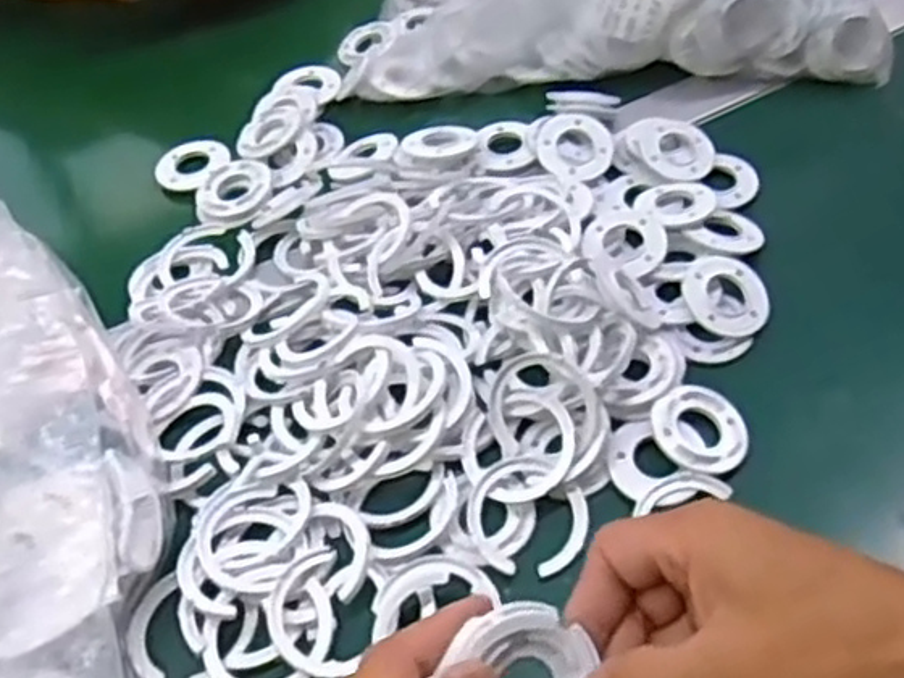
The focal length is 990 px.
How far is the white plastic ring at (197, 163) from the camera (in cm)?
60.7
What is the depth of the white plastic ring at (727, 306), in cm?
49.5
